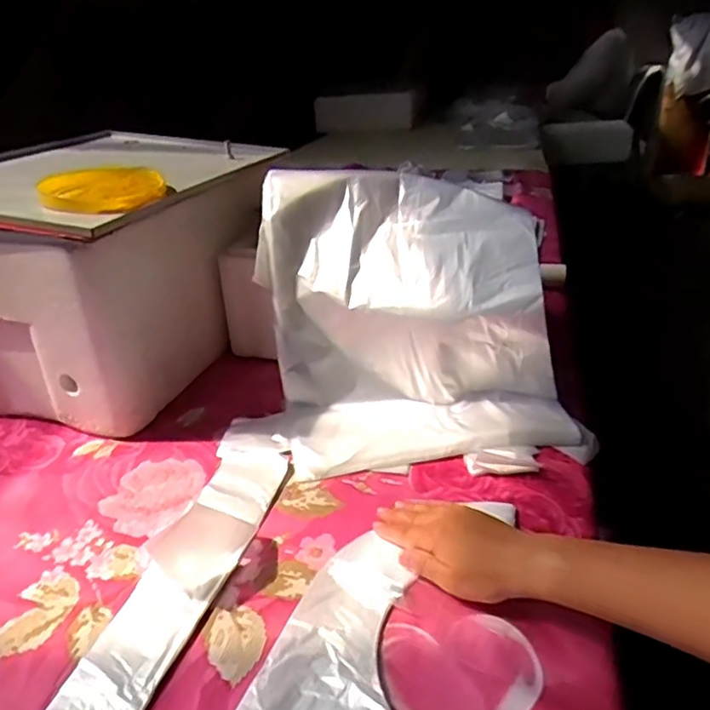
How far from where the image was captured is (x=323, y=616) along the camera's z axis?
468 millimetres

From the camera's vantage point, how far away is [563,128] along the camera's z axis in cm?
265.5

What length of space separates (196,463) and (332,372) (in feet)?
0.602

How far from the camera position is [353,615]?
18.32 inches

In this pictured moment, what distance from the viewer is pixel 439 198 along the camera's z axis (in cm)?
68.6

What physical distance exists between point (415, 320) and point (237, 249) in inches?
9.86

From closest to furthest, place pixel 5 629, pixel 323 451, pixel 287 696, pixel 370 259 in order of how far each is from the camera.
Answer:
pixel 287 696 < pixel 5 629 < pixel 323 451 < pixel 370 259

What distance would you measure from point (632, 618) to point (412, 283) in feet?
1.272

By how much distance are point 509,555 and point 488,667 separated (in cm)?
7.8

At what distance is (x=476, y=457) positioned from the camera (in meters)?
0.603

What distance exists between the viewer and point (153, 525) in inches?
22.34

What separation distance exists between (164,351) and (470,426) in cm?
35.5

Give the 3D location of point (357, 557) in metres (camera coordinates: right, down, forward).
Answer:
(0.002, 0.170, 0.510)

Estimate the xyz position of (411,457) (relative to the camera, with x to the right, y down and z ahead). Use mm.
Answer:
(58, 105, 621)

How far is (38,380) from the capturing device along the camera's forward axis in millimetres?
676

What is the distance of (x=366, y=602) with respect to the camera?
0.473 metres

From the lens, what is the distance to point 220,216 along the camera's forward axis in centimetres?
73.4

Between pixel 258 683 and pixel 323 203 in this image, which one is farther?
pixel 323 203

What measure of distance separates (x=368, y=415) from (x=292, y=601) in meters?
0.244

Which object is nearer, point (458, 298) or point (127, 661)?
point (127, 661)

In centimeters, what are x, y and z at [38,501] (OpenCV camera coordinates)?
(-31.0, 14.4, 59.6)

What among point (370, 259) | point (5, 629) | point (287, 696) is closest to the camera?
point (287, 696)
